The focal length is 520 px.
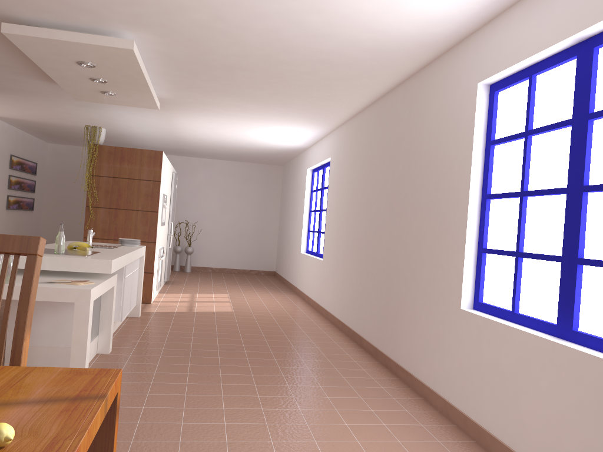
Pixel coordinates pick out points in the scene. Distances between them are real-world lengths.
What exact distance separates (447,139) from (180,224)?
8.65 m

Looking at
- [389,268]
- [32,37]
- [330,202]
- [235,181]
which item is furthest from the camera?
[235,181]

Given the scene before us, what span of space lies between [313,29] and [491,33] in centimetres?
115

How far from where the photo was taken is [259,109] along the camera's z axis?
20.3ft

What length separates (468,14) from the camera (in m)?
3.13

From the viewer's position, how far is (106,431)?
4.37 ft

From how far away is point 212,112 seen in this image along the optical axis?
6564 millimetres

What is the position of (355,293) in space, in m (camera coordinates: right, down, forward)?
(0.58, 0.72, 5.56)

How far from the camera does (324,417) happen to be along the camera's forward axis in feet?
10.4

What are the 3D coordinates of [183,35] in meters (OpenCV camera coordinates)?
(-0.87, -1.41, 3.86)

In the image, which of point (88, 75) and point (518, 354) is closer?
point (518, 354)

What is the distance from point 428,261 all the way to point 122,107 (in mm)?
4685

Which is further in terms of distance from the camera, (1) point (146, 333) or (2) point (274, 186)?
(2) point (274, 186)

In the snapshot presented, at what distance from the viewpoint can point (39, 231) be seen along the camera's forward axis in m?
10.8

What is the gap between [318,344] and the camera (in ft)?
17.0

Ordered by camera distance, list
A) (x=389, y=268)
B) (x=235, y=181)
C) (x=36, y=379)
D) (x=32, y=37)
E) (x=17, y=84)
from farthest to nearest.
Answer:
(x=235, y=181), (x=17, y=84), (x=389, y=268), (x=32, y=37), (x=36, y=379)

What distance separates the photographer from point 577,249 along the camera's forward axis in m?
2.43

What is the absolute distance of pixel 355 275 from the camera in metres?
5.63

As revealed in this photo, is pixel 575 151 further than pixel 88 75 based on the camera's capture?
No

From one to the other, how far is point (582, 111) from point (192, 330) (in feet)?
13.6

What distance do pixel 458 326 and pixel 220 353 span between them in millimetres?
2143

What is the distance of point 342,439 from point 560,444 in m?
1.10

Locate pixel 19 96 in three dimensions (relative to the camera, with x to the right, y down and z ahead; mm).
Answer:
(-3514, -1609, 6500)
